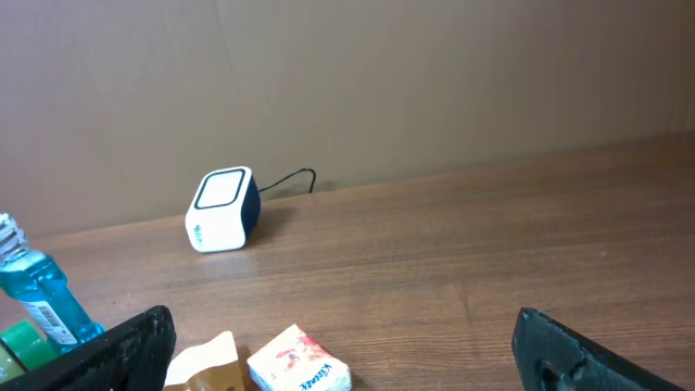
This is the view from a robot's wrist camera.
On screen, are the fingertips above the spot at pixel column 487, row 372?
yes
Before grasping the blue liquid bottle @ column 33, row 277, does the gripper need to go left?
yes
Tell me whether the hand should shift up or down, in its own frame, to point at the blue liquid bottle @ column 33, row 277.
down
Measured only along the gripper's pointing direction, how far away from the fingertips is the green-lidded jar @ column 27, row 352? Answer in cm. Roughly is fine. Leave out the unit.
16
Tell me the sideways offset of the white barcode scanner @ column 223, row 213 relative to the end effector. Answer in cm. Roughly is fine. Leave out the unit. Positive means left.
18
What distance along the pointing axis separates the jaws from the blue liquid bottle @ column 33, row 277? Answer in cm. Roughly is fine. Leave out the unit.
17
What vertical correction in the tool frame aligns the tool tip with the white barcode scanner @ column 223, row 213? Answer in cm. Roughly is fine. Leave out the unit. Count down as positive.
16
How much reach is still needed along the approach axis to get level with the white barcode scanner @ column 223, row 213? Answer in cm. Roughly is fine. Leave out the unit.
37
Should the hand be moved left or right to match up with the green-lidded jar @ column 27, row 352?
left
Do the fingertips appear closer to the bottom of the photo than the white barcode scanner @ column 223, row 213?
yes
